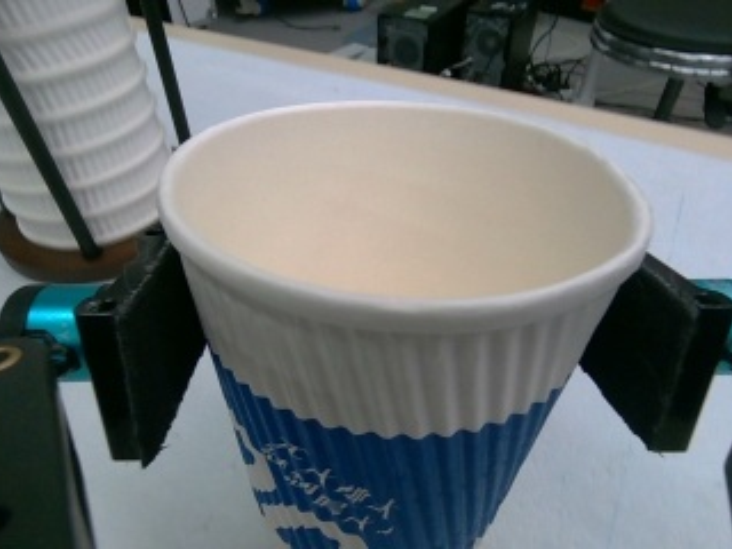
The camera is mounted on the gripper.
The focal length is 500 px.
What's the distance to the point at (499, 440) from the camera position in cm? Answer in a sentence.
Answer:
It's about 7.3 cm away.
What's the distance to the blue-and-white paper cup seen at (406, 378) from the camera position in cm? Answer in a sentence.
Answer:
It's about 6.1 cm away.
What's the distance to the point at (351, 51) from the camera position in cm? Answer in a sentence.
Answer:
It's about 182.0 cm away.
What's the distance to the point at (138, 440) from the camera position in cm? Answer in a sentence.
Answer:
It's about 7.7 cm away.
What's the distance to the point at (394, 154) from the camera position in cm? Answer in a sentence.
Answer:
It's about 10.3 cm away.
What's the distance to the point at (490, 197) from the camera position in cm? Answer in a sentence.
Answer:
It's about 10.0 cm away.
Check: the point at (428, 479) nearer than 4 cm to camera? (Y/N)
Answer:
N
